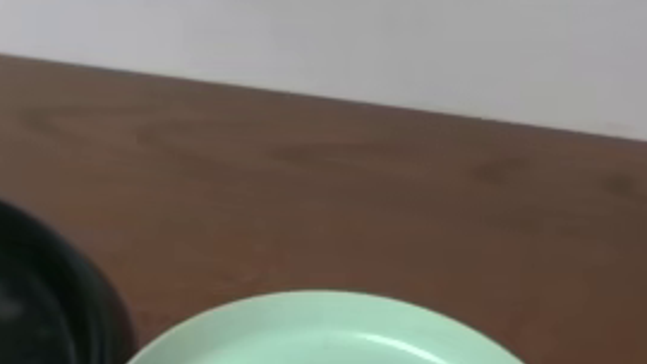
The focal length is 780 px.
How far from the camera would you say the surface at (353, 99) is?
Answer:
62.9 centimetres
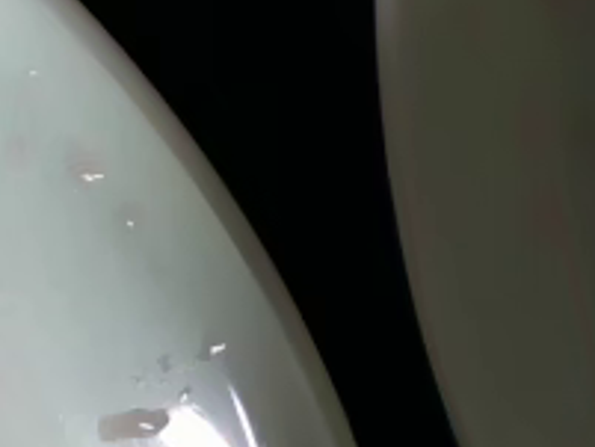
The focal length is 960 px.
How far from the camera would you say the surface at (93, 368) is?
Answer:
10.3 centimetres
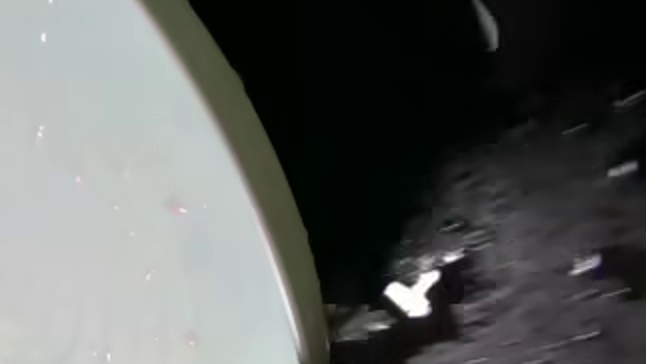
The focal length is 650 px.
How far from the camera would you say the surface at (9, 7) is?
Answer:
11.4 centimetres
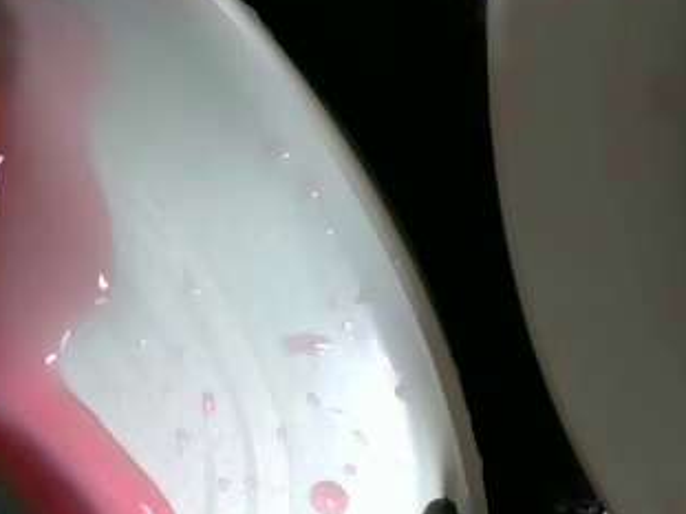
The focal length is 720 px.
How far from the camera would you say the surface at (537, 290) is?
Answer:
8.8 centimetres
